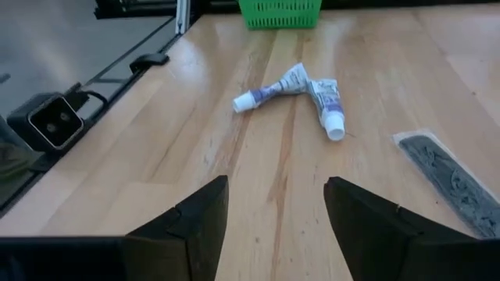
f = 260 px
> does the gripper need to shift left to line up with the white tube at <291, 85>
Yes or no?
no
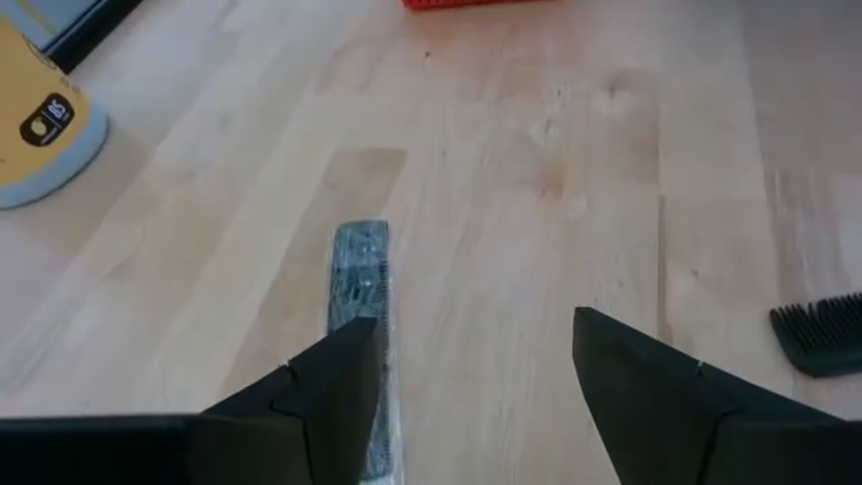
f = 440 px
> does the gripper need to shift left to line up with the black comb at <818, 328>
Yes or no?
no
